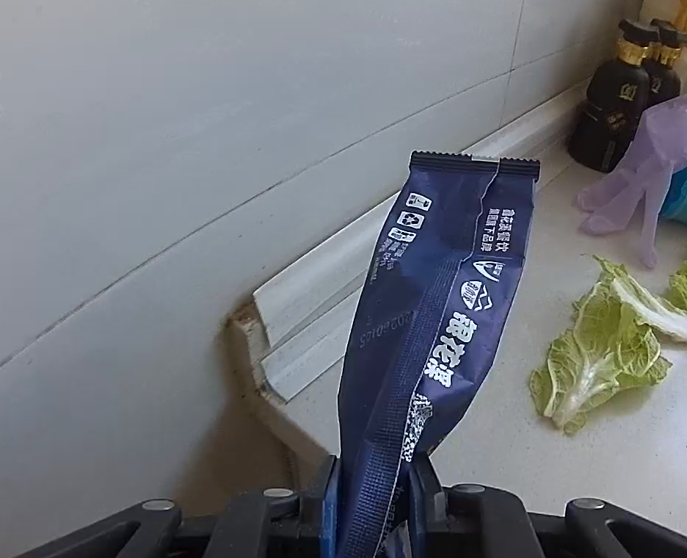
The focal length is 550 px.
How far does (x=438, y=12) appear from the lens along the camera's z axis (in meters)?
0.246

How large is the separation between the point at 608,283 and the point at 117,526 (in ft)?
1.035

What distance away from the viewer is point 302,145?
22.7 centimetres

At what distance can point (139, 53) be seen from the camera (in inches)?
5.86

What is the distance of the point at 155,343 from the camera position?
21.7cm

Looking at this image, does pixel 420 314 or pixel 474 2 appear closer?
pixel 420 314

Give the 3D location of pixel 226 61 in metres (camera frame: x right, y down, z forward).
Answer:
(-0.040, -0.075, 0.175)

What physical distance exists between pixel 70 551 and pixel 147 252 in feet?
0.442

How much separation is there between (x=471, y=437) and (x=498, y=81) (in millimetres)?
219

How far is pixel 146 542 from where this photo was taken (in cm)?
7.4

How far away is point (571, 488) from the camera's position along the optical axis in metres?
0.223

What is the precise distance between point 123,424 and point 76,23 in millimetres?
167

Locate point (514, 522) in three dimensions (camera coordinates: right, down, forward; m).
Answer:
(0.028, 0.040, 0.082)

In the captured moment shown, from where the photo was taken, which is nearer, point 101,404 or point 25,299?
point 25,299

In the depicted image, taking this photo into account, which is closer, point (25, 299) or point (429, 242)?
point (429, 242)

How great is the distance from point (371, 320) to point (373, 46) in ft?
0.488

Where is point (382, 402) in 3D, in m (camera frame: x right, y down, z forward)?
(0.009, 0.027, 0.118)

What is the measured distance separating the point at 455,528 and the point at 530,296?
248 mm

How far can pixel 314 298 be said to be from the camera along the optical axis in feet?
0.885

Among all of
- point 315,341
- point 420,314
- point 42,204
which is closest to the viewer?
point 420,314

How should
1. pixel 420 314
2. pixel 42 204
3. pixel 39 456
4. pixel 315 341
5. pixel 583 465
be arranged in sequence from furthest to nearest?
pixel 315 341
pixel 583 465
pixel 39 456
pixel 42 204
pixel 420 314

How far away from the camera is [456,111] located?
0.306 meters

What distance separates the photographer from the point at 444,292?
0.123m
